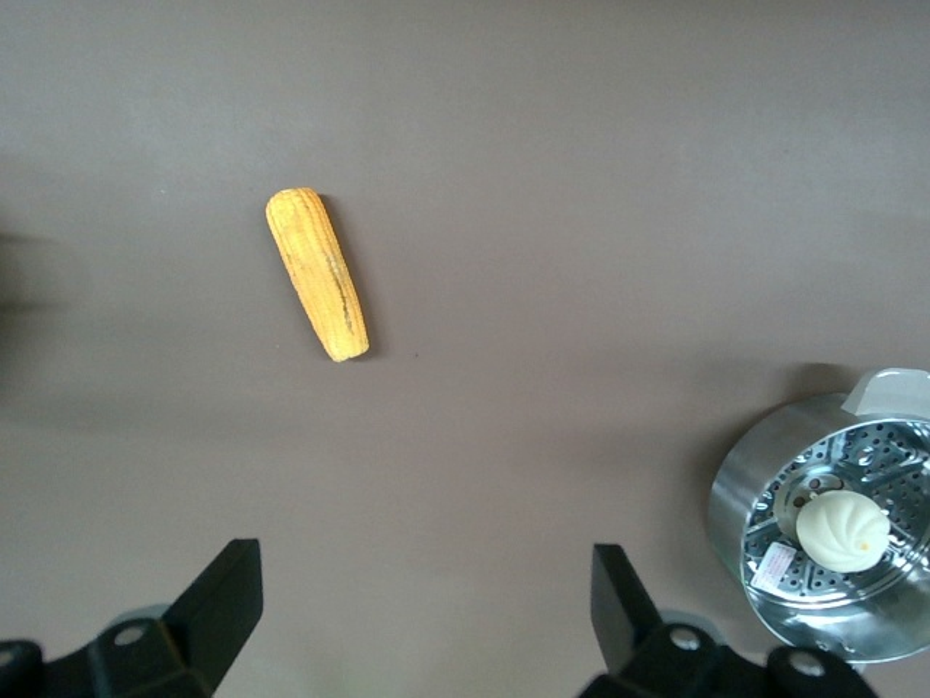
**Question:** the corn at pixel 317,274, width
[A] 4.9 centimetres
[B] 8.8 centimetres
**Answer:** [A]

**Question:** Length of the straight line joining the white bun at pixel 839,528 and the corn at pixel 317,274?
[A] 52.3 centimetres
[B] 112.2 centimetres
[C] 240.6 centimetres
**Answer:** [A]

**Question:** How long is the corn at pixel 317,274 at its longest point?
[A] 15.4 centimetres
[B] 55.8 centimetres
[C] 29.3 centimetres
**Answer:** [A]

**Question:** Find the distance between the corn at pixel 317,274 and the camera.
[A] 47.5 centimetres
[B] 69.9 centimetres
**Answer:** [A]

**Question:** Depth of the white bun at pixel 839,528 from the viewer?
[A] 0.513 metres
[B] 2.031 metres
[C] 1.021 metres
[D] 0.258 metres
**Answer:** [A]

